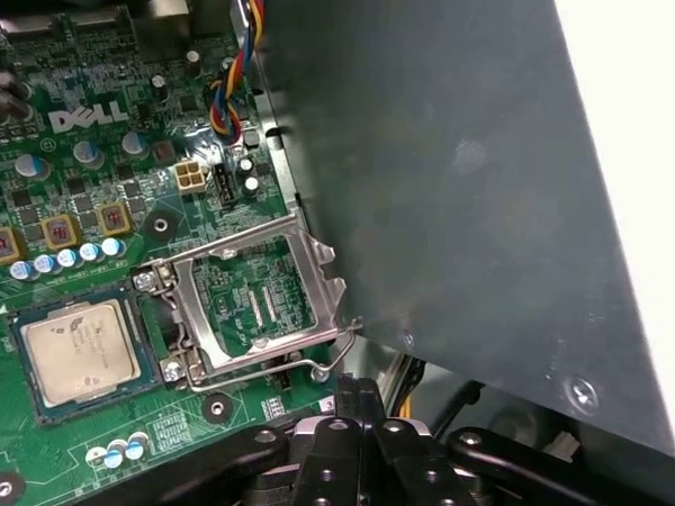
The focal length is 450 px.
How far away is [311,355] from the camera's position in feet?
0.611

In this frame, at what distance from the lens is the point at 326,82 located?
0.131 m

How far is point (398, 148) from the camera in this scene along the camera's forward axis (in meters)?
0.102

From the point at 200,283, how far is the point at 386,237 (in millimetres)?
88

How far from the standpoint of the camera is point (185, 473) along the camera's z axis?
92 millimetres

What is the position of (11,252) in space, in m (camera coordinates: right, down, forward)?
(-0.114, 0.000, 0.153)

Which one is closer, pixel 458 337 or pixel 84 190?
pixel 458 337

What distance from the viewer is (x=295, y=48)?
0.148 meters

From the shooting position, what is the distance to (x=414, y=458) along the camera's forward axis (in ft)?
0.323

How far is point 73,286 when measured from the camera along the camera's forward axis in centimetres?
16.4

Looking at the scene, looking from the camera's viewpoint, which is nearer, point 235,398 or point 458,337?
point 458,337

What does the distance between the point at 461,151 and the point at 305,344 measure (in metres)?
0.112

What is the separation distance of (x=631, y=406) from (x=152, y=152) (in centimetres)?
16.7

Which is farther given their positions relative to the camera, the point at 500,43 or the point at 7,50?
the point at 7,50

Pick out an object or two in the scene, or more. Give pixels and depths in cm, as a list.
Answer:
- grey case wall (450, 201): 8.9 cm
- cpu (77, 349): 15.6 cm

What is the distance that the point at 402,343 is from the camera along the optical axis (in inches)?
5.32

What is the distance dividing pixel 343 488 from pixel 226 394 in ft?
0.351

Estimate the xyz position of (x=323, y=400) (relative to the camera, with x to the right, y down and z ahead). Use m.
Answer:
(-0.006, 0.062, 0.185)
